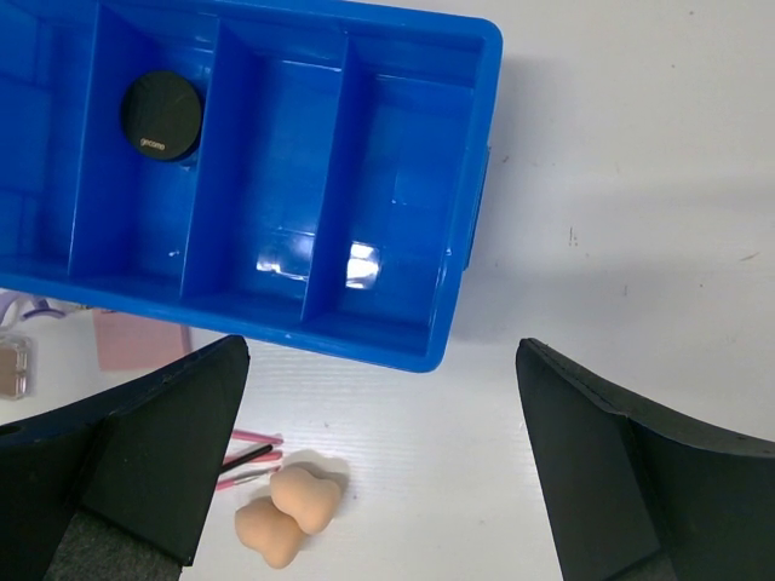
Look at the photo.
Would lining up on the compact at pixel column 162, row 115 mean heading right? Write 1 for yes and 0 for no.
0
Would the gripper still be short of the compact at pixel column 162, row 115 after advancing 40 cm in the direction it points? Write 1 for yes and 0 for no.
0
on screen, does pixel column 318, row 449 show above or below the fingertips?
below
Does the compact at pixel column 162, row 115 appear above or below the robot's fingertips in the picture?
above
